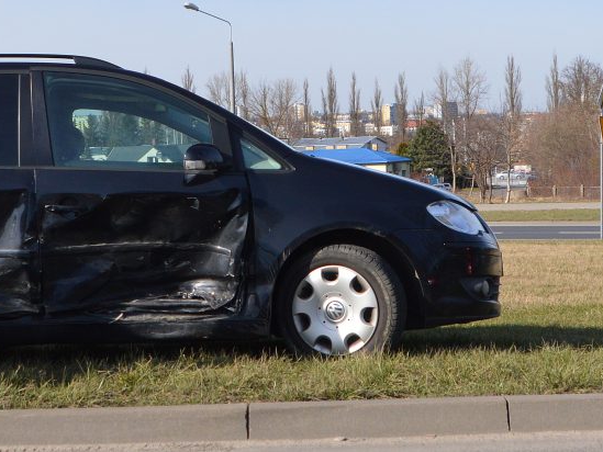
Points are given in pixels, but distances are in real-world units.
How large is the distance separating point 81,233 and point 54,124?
662 millimetres

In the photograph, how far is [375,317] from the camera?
524 centimetres

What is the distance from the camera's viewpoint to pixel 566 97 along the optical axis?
66.1m

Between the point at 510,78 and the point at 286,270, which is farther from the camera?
the point at 510,78

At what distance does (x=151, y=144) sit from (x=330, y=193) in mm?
1045

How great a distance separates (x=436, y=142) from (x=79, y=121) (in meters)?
57.1

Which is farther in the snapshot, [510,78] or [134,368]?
[510,78]

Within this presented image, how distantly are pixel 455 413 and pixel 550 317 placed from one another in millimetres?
3739

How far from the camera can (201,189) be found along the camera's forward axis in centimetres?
520

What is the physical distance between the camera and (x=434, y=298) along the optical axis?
527 cm

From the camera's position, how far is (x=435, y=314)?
529 cm

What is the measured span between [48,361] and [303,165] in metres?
1.81

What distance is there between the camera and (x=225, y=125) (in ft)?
17.7

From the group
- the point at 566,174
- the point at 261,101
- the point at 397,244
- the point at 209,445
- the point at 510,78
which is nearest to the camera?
the point at 209,445

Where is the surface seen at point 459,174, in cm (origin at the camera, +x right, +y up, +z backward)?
(1021, 330, -6155)

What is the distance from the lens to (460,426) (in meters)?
4.51

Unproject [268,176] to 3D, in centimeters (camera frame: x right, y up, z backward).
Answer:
(-18, 28, -528)

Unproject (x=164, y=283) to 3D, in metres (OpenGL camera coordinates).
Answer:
(-0.74, -0.31, -5.15)

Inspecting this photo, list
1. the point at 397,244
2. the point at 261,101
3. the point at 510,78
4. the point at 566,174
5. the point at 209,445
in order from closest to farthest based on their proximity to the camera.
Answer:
1. the point at 209,445
2. the point at 397,244
3. the point at 261,101
4. the point at 566,174
5. the point at 510,78

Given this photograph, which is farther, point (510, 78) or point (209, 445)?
point (510, 78)

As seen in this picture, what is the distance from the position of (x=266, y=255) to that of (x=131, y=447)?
133 centimetres

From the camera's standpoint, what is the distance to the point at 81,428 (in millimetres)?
4374

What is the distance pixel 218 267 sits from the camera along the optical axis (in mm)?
5161
